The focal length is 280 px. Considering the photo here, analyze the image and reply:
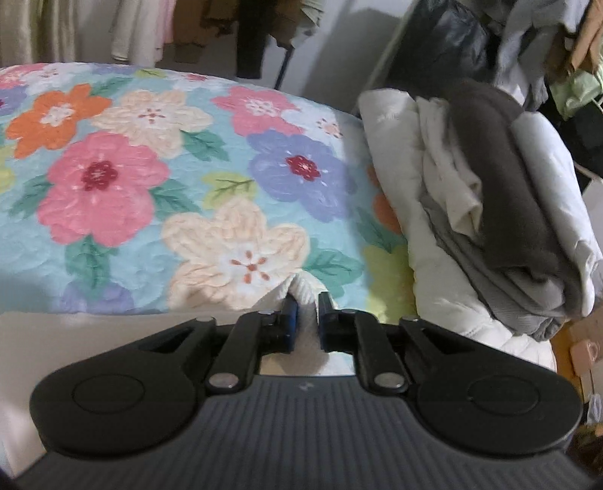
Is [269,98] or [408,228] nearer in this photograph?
[408,228]

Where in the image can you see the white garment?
[307, 286]

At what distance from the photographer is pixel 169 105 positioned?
34.5 centimetres

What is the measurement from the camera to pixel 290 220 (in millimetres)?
308

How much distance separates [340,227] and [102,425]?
31.1 centimetres

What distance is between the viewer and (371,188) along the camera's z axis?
40.0 cm

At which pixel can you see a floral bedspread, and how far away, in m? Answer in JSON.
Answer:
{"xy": [149, 180], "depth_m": 0.262}

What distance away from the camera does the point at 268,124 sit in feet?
1.317

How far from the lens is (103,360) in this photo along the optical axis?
6.0 centimetres

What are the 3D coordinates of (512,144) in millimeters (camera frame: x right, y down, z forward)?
(248, -116, 249)

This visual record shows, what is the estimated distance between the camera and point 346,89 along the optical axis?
3.310 ft

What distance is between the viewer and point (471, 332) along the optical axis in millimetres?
212

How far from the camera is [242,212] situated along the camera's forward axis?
0.947ft

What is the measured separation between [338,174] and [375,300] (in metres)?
0.192

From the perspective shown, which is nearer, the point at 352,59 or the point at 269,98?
the point at 269,98

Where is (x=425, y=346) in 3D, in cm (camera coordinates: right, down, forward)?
(3.6, 3.0, 7.3)

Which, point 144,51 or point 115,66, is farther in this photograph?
point 144,51

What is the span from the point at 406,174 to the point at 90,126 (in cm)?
42.7

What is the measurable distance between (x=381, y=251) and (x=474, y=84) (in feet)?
1.007
